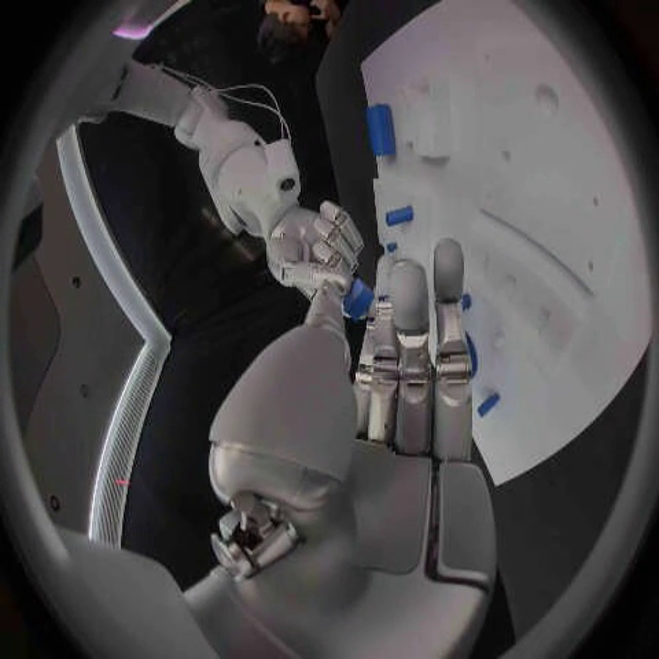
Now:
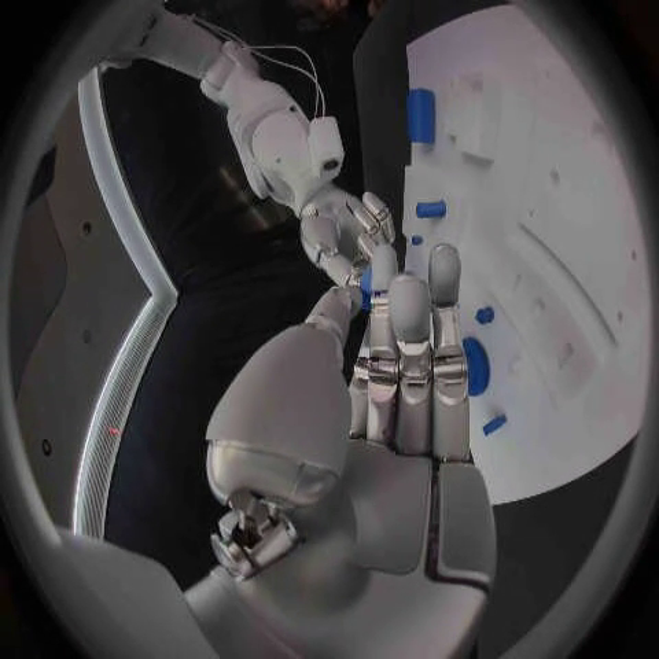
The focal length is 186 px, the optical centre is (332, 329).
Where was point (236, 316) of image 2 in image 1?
[230, 353]
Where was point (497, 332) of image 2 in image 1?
[477, 315]
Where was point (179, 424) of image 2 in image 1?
[183, 468]
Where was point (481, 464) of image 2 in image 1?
[480, 446]
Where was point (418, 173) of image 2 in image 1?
[384, 184]
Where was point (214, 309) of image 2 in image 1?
[208, 349]
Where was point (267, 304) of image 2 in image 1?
[259, 336]
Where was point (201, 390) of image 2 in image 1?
[202, 431]
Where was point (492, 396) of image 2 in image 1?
[482, 377]
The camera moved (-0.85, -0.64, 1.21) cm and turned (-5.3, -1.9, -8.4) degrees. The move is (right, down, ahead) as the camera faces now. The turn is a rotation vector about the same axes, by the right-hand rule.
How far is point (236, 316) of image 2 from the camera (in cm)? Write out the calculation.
Same point in image 1: (230, 353)
Lens distortion: too large to triangulate
Depth by eye ≈ 106.6 cm
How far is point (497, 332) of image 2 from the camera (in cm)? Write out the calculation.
Same point in image 1: (477, 315)
Lens distortion: too large to triangulate
Depth by eye ≈ 14.6 cm
